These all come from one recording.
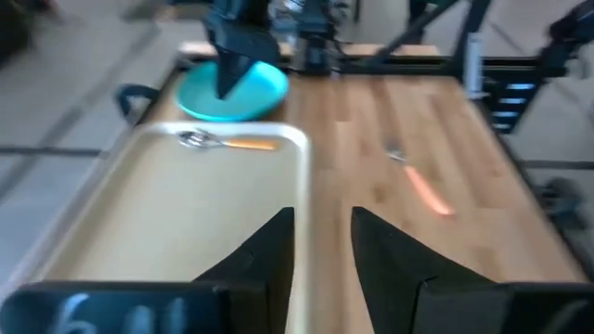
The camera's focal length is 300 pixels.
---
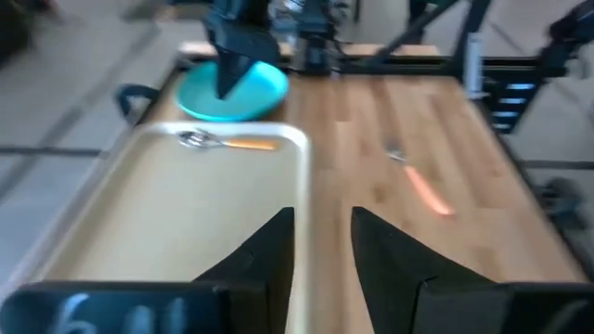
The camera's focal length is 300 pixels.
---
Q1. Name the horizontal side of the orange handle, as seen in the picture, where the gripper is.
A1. left

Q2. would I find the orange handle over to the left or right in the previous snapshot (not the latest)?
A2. right

